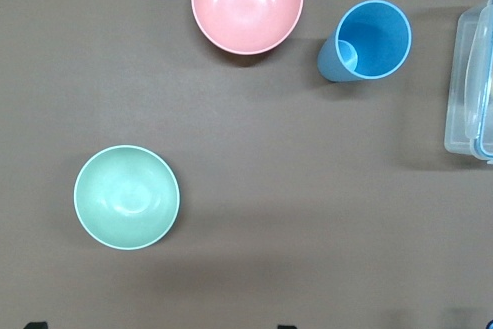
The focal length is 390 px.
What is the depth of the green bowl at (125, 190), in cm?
50.9
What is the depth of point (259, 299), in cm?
56.3
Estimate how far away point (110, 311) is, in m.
0.57
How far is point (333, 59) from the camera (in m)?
0.45
